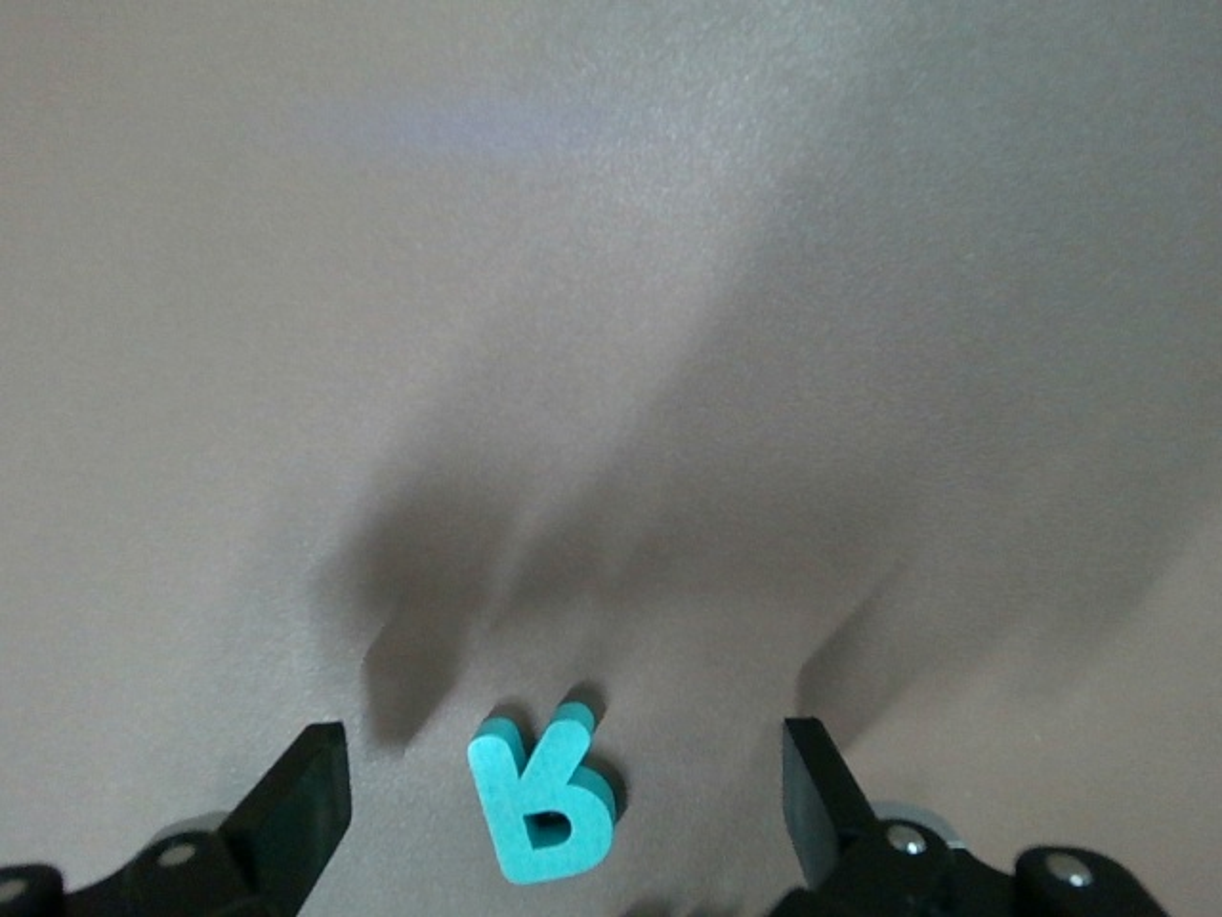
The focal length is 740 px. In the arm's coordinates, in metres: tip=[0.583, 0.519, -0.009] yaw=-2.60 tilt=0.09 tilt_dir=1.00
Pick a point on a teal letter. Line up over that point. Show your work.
Teal letter: pixel (548, 810)
Spot straight below the gripper: (566, 730)
Gap right in the picture ≈ -0.003 m
Gap up in the picture ≈ -0.015 m
Picture right, in the arm's axes = (cos(yaw), sin(yaw)) = (cos(-2.60), sin(-2.60)) = (-0.857, -0.516)
Picture up, in the arm's axes = (-sin(yaw), cos(yaw)) = (0.516, -0.857)
Move = gap right · picture right + gap up · picture up = -0.003 · (-0.857, -0.516) + (-0.015) · (0.516, -0.857) = (-0.005, 0.014) m
Target = tip + move = (0.583, 0.519) + (-0.005, 0.014) = (0.578, 0.533) m
Length of the move = √((-0.005)² + 0.014²) = 0.015 m
Lined up before moving (within 0.02 m)? 0.015 < 0.02, so yes
